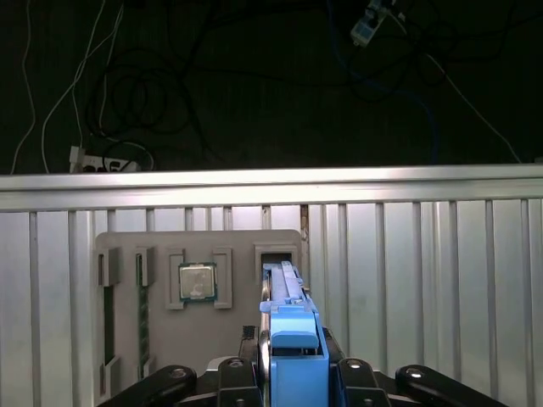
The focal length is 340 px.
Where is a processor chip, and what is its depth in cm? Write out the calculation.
Position in the image: (195, 281)
Opposite edges: (197, 263), (198, 301)
Span in pixels = sqrt((198 - 197)^2 + (301 - 263)^2) = 38 px
Physical span ≈ 3.8 cm
Depth = focal length * physical span / span in pixels = 340 * 3.8 / 38 = 34.0 cm
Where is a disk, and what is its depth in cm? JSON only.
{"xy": [285, 283], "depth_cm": 19.1}
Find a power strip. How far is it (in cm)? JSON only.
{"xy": [98, 161], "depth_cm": 114.7}
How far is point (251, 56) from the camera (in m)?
1.18
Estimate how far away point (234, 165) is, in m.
1.18
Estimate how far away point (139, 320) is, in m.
0.31
